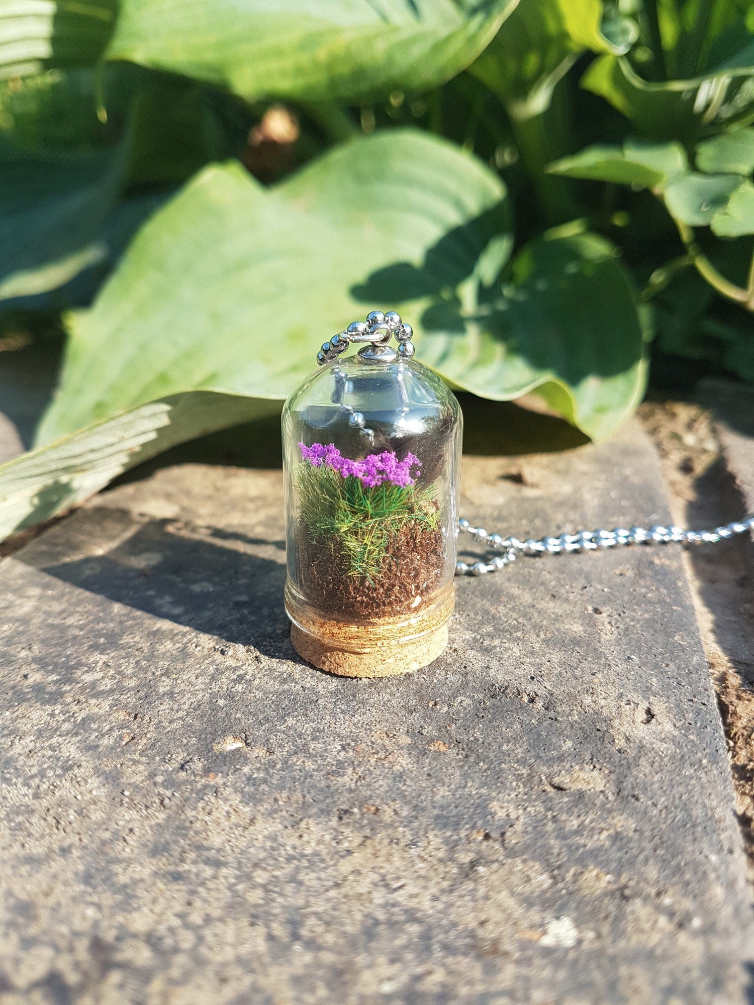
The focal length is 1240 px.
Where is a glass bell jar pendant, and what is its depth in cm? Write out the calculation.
Pixel: (370, 503)
Opposite edges: (367, 675), (373, 310)
Apparent size = √((373 - 367)² + (675 - 310)²) = 365 px
True size ≈ 4.3 cm
Distance from the camera = focal length · true size / apparent size = 1240 · 4.3 / 365 = 14.6 cm
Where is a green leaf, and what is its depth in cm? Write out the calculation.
Pixel: (276, 270)
Opposite edges: (43, 423), (489, 174)
Apparent size = √((489 - 43)² + (423 - 174)²) = 511 px
True size ≈ 8.3 cm
Distance from the camera = focal length · true size / apparent size = 1240 · 8.3 / 511 = 20.1 cm
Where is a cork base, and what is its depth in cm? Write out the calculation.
Pixel: (370, 639)
Opposite edges: (291, 639), (446, 637)
Apparent size = √((446 - 291)² + (639 - 637)²) = 155 px
True size ≈ 1.8 cm
Distance from the camera = focal length · true size / apparent size = 1240 · 1.8 / 155 = 14.4 cm
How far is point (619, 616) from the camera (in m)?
0.160
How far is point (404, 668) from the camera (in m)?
0.148
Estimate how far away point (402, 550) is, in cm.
14.5
